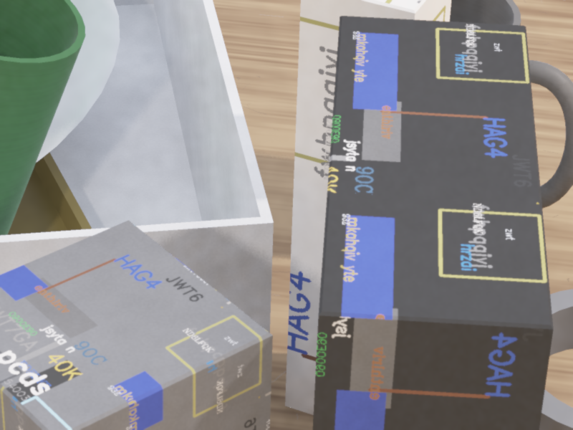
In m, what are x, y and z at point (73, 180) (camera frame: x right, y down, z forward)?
(-0.102, -0.016, 0.914)

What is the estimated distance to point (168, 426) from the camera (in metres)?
0.499

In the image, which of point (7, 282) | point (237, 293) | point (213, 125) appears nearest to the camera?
point (7, 282)

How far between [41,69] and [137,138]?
0.734ft

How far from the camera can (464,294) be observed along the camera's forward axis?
0.508 metres

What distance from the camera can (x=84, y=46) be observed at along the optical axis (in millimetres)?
902

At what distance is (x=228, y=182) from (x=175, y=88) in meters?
0.201

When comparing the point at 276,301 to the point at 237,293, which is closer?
the point at 237,293

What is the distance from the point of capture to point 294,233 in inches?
29.01

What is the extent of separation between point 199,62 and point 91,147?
0.108 m

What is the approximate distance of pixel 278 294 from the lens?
0.851 meters

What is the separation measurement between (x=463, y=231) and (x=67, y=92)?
39.0 centimetres

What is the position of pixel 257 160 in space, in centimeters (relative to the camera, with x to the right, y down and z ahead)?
(-1.4, -2.7, 93.8)

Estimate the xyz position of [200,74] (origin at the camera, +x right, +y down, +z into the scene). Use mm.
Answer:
(-38, -63, 851)

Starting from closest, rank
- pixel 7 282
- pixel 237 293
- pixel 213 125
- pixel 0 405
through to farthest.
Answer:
pixel 0 405
pixel 7 282
pixel 237 293
pixel 213 125

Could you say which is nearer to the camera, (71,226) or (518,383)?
(518,383)

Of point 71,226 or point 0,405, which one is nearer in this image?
point 0,405

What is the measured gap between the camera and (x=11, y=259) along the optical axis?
2.229 ft

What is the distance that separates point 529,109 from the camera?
0.585m

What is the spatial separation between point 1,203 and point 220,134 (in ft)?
0.318

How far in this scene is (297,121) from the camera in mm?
707

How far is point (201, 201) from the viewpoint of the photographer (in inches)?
34.85

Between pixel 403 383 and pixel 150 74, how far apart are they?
50.9cm
